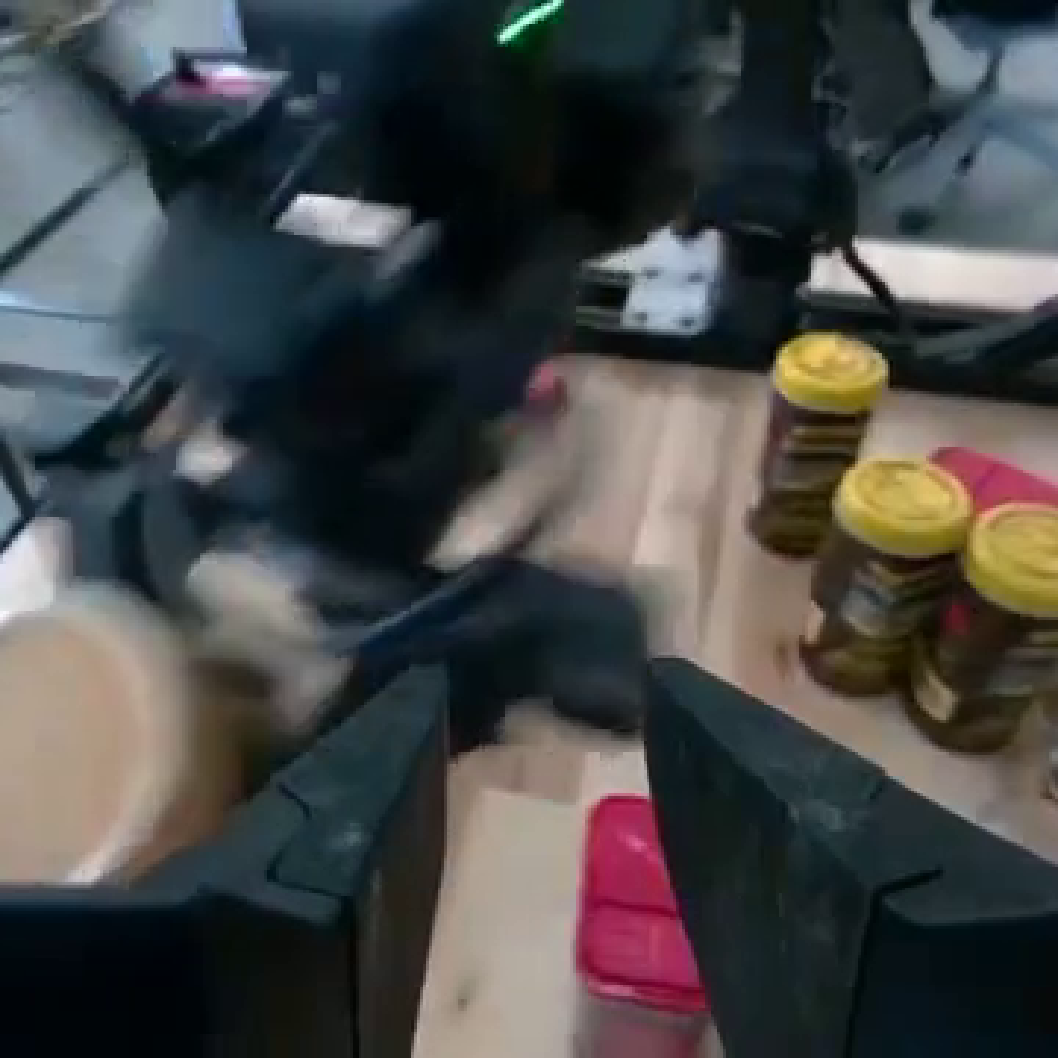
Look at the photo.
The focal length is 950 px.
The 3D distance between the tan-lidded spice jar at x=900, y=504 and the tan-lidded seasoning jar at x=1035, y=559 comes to 5.1 cm.
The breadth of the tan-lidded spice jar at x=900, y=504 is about 5.2 cm.
